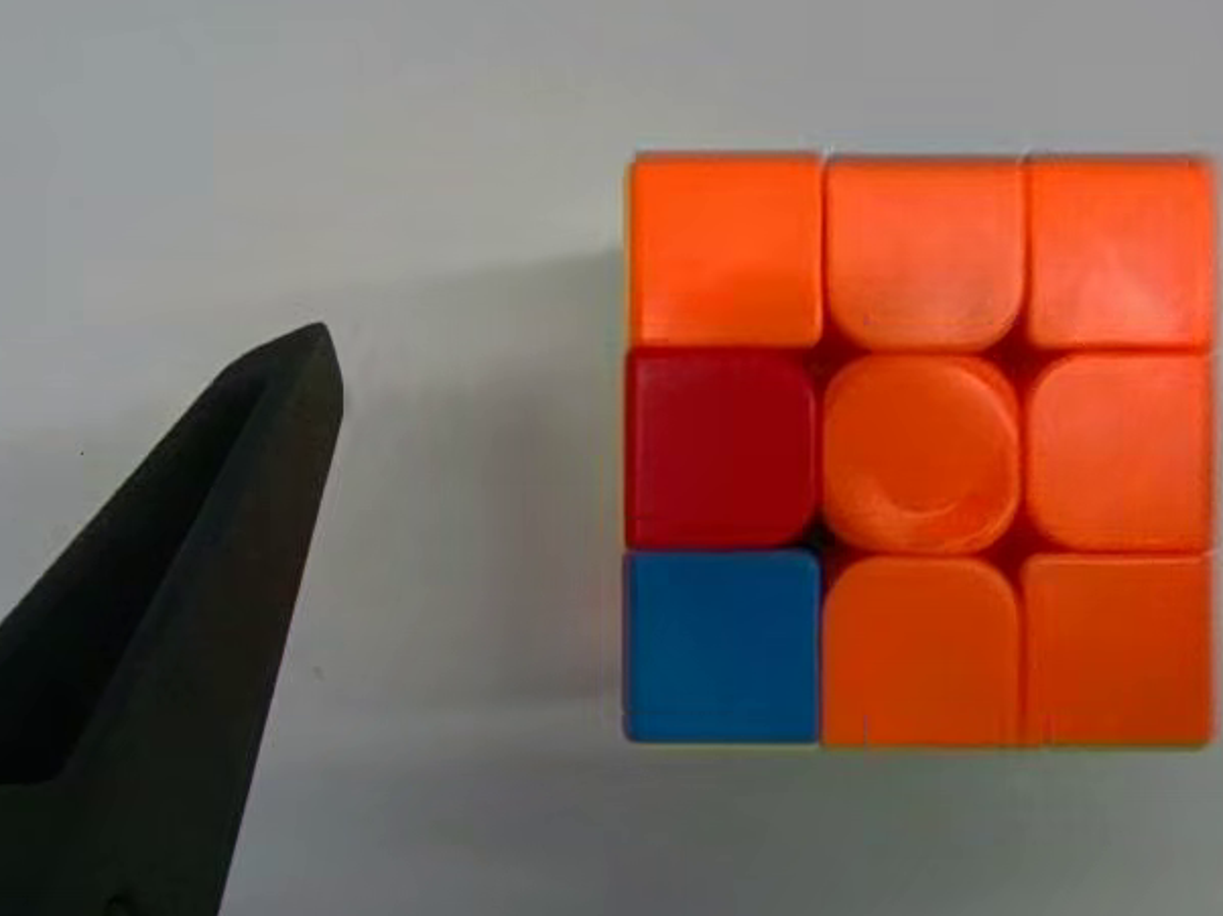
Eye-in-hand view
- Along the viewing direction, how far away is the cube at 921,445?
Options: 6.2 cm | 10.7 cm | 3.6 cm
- 10.7 cm
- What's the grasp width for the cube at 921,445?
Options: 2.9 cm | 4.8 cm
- 4.8 cm
